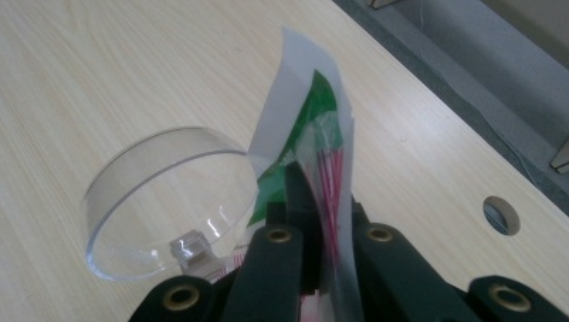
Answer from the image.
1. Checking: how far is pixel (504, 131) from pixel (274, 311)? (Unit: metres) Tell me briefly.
I get 1.671 m.
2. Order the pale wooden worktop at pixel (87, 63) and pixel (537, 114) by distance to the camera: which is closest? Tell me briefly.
The pale wooden worktop at pixel (87, 63), I think.
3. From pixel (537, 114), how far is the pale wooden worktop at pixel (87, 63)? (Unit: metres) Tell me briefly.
1.864 m
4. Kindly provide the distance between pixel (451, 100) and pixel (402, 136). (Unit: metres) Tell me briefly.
Around 1.216 m.
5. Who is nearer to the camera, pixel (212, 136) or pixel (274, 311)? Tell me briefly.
Pixel (274, 311), I think.
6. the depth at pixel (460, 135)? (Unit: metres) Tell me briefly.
Roughly 0.407 m from the viewpoint.
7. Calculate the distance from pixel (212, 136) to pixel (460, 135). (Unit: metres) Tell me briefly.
About 0.385 m, straight-line.
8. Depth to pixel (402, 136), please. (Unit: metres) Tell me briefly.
About 0.380 m from the camera.
